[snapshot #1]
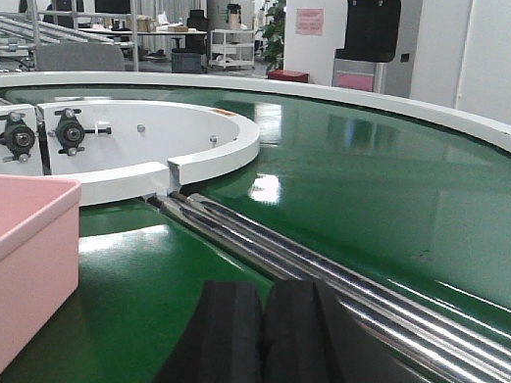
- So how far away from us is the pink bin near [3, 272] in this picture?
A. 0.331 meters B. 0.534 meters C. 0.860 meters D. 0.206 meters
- A
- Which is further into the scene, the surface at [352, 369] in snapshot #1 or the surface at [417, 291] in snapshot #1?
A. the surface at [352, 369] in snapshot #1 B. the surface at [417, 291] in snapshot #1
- B
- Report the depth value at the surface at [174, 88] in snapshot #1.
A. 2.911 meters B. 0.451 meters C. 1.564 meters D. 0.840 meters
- C
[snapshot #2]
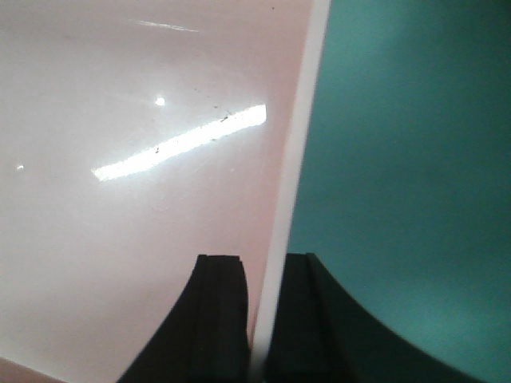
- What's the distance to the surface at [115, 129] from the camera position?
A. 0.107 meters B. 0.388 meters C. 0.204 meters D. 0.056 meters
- C
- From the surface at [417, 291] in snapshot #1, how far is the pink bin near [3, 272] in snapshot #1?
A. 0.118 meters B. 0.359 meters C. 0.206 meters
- B
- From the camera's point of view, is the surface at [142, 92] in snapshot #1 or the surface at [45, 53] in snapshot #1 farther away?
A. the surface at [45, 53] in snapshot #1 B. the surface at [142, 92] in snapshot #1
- A
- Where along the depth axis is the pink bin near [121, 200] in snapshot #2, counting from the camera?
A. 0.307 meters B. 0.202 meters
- B
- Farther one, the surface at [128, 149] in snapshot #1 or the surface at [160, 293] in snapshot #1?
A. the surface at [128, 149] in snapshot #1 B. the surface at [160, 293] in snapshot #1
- A
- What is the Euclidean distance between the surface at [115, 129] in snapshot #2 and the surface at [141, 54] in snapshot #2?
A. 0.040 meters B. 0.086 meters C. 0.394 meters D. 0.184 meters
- A
